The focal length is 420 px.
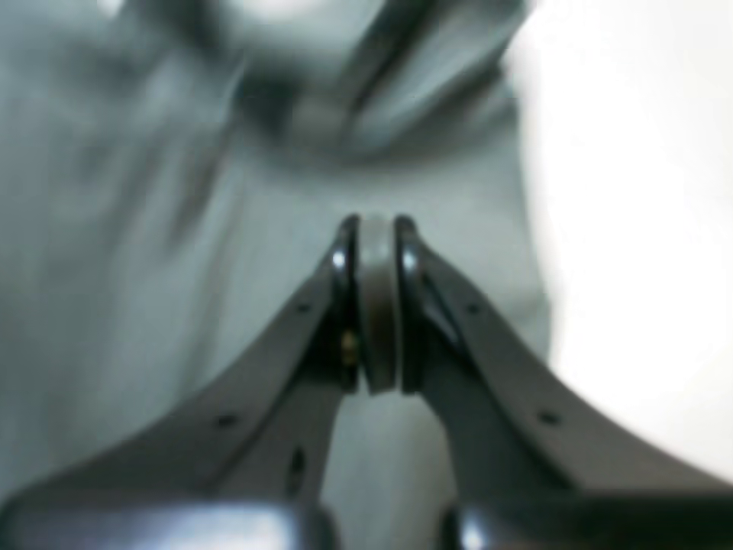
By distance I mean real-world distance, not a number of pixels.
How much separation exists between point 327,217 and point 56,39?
13.0 centimetres

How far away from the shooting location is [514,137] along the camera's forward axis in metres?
0.212

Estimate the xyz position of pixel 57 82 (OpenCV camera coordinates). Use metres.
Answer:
(-0.128, -0.080, 0.180)

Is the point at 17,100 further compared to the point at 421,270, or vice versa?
the point at 17,100

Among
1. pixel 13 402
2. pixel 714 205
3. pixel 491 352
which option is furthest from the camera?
pixel 714 205

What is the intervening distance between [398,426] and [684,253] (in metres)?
0.187

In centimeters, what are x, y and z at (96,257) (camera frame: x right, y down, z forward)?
(-11.1, -0.7, 18.0)

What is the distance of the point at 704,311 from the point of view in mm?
220

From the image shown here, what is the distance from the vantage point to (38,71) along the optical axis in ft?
0.586

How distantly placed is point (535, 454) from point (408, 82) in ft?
0.569

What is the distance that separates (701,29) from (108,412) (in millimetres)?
385

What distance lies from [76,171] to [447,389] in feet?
0.595

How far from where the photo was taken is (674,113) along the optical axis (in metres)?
0.236

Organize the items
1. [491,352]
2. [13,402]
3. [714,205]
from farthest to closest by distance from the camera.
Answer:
1. [714,205]
2. [13,402]
3. [491,352]

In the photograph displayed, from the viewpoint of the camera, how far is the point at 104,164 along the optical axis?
0.183m

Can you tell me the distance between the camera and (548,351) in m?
0.199

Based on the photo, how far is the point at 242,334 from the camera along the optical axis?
0.577 feet

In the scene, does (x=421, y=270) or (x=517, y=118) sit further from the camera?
(x=517, y=118)

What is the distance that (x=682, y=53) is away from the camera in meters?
0.243

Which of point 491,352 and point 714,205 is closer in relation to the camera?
point 491,352

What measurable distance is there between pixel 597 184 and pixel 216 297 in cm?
20.0

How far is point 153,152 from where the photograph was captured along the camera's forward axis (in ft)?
0.602

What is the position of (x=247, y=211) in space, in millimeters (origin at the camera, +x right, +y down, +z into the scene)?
(-52, -28, 187)
